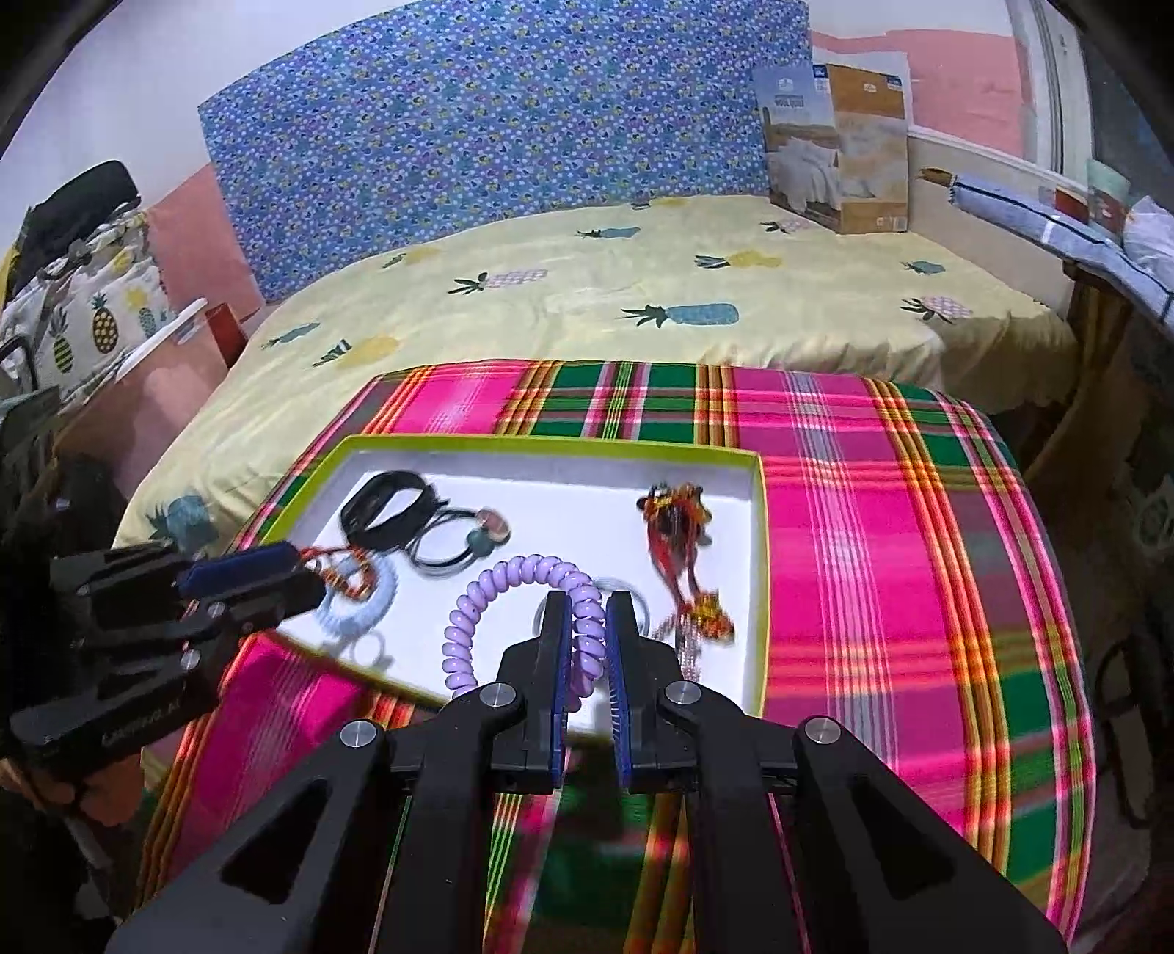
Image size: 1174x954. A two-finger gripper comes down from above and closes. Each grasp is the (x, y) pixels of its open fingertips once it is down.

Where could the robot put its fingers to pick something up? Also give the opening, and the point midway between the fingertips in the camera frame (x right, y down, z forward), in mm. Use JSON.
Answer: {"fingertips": [[365, 704], [388, 658]], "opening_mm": 27, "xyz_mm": [-100, 91, 189]}

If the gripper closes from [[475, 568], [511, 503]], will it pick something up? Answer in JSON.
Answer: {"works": false, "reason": "slips"}

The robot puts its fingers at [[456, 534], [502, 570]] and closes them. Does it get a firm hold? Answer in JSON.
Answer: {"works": true}

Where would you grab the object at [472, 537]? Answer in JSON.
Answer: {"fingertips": [[456, 522], [503, 572]]}

